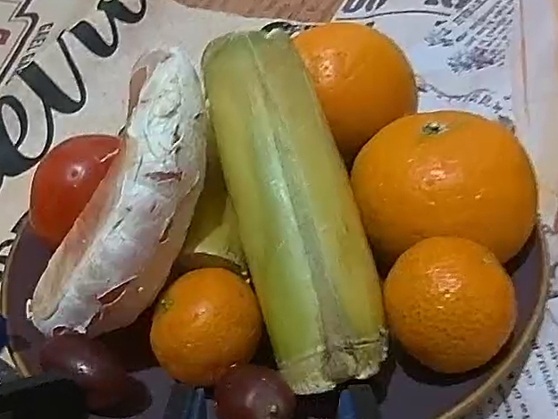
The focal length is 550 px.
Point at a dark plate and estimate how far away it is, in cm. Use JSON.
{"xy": [424, 401], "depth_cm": 13.5}
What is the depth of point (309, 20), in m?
0.33
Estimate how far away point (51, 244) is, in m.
0.19
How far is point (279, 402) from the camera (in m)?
0.13
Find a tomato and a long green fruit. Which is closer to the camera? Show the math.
Tomato: at (71, 171), depth: about 18.0 cm
Long green fruit: at (285, 175), depth: about 14.7 cm
Comparison: 14.7 < 18.0
Closer to the camera: long green fruit
